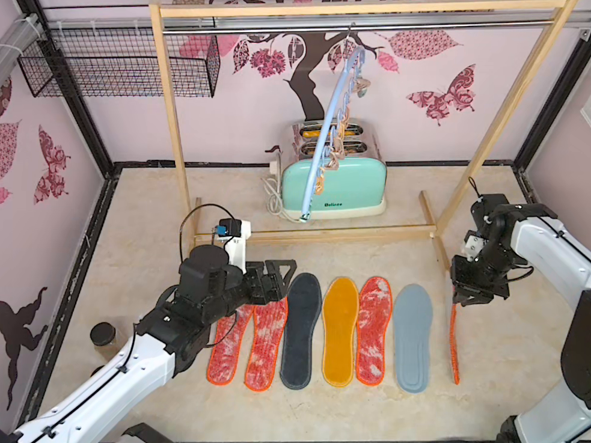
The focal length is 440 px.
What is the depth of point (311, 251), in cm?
106.5
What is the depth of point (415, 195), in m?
1.171
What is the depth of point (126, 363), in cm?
52.3
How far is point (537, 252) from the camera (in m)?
0.609
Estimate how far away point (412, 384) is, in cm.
84.5
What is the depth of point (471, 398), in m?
0.837
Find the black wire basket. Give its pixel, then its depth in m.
(104, 71), 1.076 m
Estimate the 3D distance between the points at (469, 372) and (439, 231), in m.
0.328
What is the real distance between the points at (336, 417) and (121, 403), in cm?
46.1
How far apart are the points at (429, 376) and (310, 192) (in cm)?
47.8
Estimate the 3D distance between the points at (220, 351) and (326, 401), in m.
0.233
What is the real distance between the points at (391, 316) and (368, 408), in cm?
20.0
